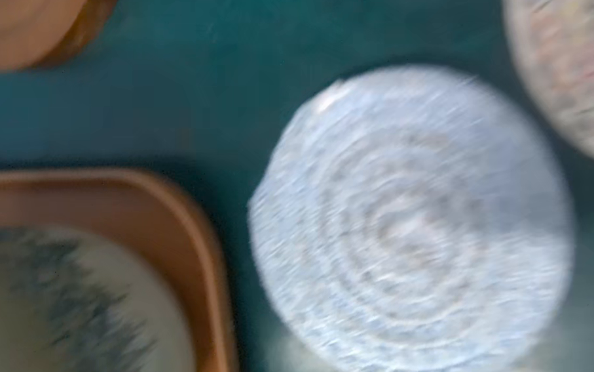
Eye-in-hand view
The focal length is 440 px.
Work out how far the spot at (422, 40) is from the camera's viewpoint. Around 135mm
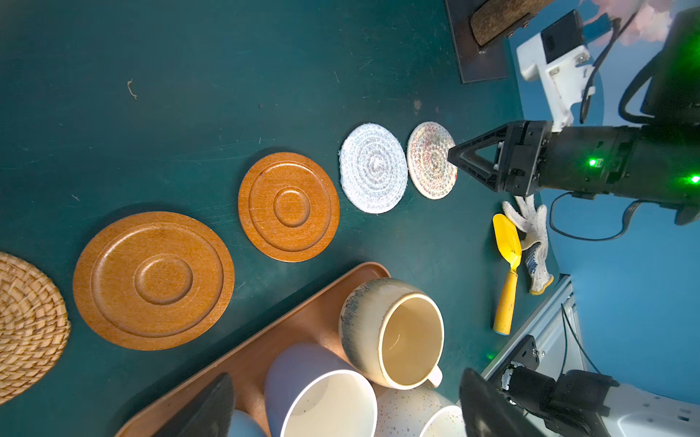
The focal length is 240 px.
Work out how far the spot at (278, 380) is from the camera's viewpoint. Around 222mm
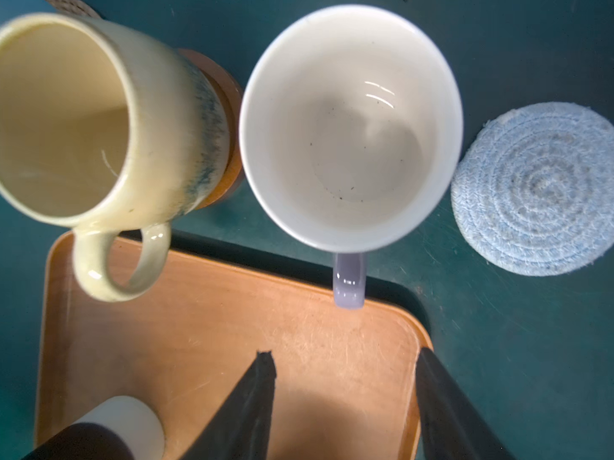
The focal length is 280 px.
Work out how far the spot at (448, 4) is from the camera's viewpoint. Around 173mm
